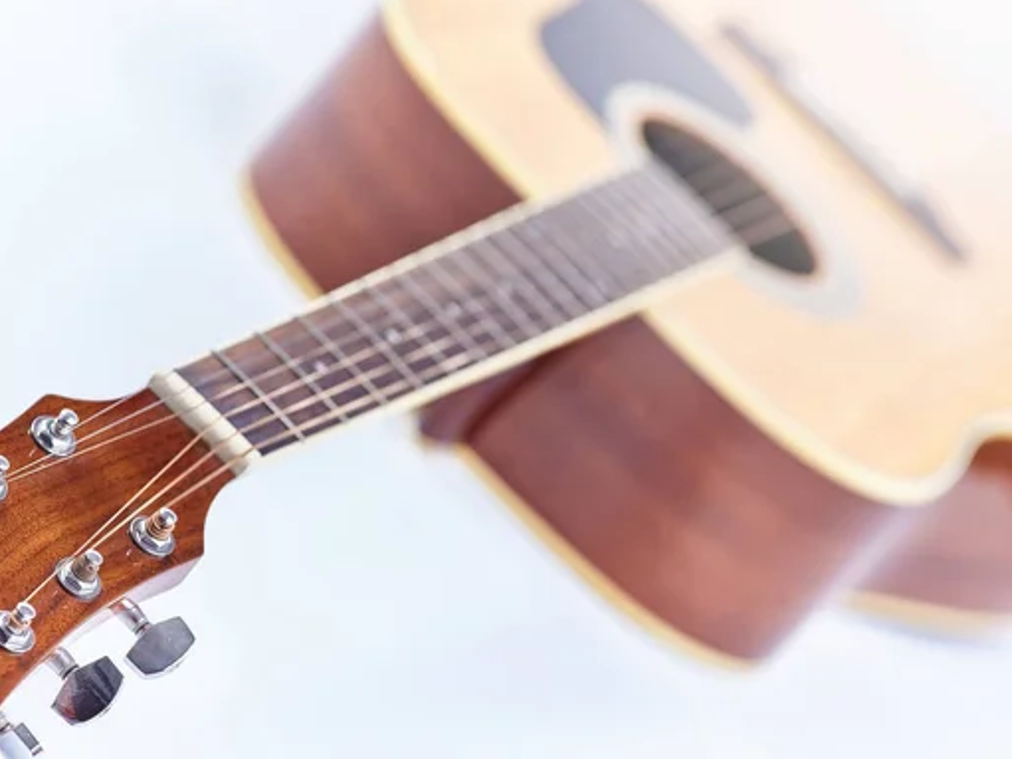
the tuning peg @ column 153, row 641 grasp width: 2.1 cm
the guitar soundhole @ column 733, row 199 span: 10.1 cm
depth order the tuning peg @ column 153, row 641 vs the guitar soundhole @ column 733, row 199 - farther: the guitar soundhole
